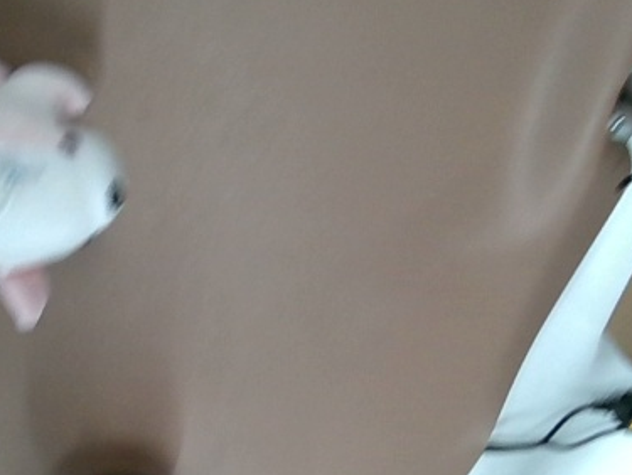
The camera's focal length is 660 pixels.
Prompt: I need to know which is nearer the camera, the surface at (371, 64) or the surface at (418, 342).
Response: The surface at (371, 64)

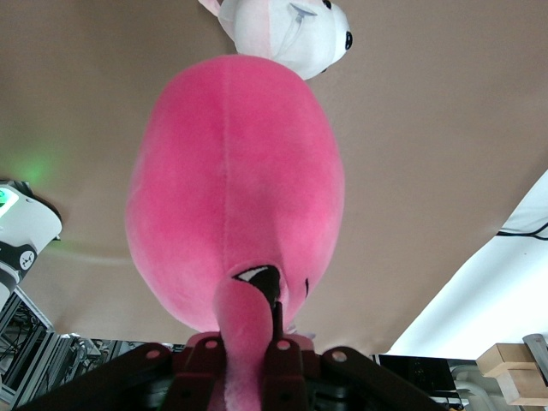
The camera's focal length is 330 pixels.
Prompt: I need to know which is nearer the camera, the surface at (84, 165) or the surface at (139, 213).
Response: The surface at (139, 213)

